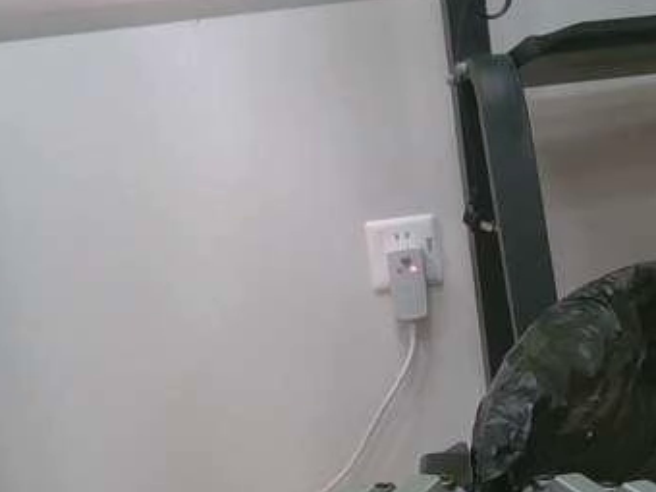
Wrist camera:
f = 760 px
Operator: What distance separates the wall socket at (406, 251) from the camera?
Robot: 0.894 meters
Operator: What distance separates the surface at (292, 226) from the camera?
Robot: 0.928 meters
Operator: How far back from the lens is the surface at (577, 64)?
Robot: 0.686 meters
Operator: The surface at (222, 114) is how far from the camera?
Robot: 0.920 meters
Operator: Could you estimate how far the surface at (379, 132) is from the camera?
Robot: 0.912 meters
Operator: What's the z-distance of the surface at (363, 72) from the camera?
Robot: 0.907 meters
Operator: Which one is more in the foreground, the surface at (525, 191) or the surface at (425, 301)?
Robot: the surface at (525, 191)
